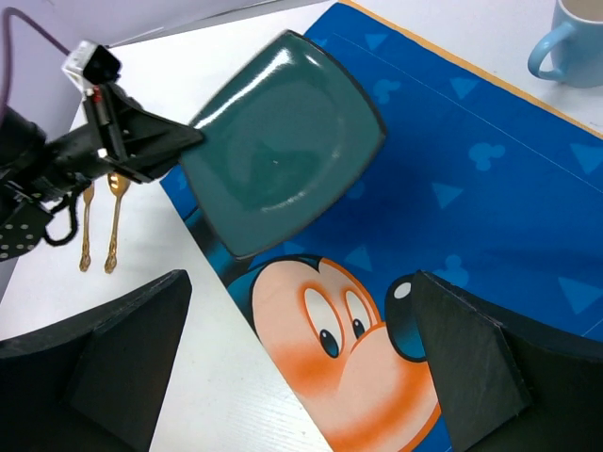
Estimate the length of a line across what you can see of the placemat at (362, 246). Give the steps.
Actual size ≈ 41.2 cm
Edges: (251, 326), (552, 113)
Size in the image = sqrt((552 - 251)^2 + (326 - 113)^2) = 369 px
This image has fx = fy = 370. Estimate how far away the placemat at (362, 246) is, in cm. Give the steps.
Distance from the camera = focal length * actual size / size in the image = 370 * 41.2 / 369 = 41.3 cm
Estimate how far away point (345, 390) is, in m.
0.39
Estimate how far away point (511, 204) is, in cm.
37.6
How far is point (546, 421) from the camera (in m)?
0.07
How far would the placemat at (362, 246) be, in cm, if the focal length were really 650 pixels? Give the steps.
Distance from the camera = focal length * actual size / size in the image = 650 * 41.2 / 369 = 72.6 cm
